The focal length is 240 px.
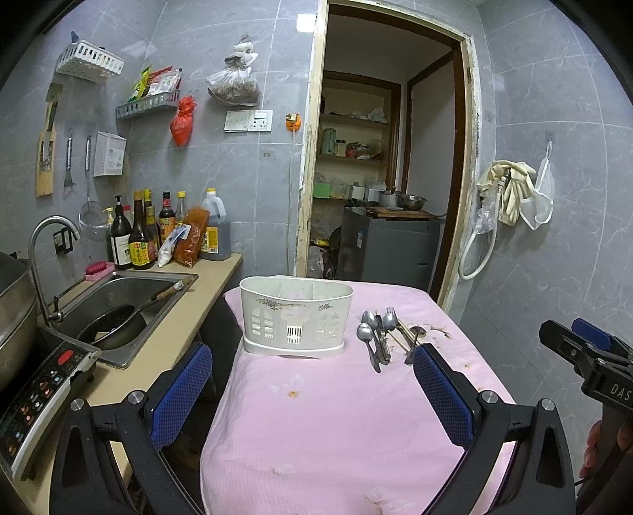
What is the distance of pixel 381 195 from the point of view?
5.161ft

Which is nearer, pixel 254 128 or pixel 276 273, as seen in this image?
pixel 254 128

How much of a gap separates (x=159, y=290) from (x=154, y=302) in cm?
6.8

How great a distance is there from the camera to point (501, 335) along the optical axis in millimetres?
786

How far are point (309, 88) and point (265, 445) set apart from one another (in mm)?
1008

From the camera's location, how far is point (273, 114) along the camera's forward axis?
0.723 meters

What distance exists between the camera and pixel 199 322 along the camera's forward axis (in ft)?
1.582

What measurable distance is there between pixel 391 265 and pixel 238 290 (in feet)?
3.252

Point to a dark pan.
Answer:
(115,325)

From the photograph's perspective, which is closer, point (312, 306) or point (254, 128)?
point (312, 306)

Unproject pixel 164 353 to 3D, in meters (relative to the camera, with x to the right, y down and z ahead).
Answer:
(-0.270, 0.140, 0.369)

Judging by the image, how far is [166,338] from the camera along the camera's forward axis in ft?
1.330

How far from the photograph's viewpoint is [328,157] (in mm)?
2018

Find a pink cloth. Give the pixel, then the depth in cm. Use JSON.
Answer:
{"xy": [336, 428], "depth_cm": 28.5}

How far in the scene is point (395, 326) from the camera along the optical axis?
0.539 metres

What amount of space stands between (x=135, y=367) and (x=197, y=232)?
0.530 metres

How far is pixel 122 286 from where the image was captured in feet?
2.037

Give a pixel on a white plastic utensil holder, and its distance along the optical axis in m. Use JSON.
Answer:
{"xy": [296, 315], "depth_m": 0.385}

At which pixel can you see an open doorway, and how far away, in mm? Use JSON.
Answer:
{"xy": [388, 159], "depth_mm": 1958}

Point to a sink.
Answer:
(119, 301)

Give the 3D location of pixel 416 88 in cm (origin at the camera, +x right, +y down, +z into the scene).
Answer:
(86.3, -155.9, 144.5)
